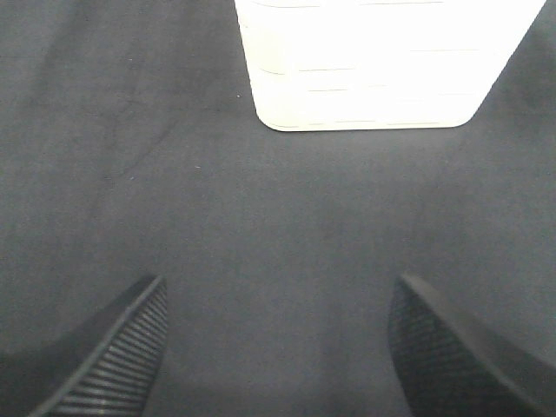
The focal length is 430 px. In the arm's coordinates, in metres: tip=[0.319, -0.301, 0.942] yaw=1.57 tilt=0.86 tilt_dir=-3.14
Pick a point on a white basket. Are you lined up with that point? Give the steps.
White basket: pixel (383, 61)
Where the gripper would land if lowered vertically: (271, 382)
Gap right in the image ≈ 0.087 m
Gap up in the image ≈ 0.226 m
Image right, in the arm's axes = (cos(yaw), sin(yaw)) = (cos(1.57), sin(1.57)) = (0.001, 1.000)
Image up, in the arm's axes = (-sin(yaw), cos(yaw)) = (-1.000, 0.001)
Move = gap right · image right + gap up · image up = 0.087 · (0.001, 1.000) + 0.226 · (-1.000, 0.001) = (-0.226, 0.087) m
New position = tip + move = (0.319, -0.301) + (-0.226, 0.087) = (0.093, -0.214) m
Distance to move = √((-0.226)² + 0.087²) = 0.242 m
Lined up (within 0.02 m)? 0.242 ≥ 0.02, so no
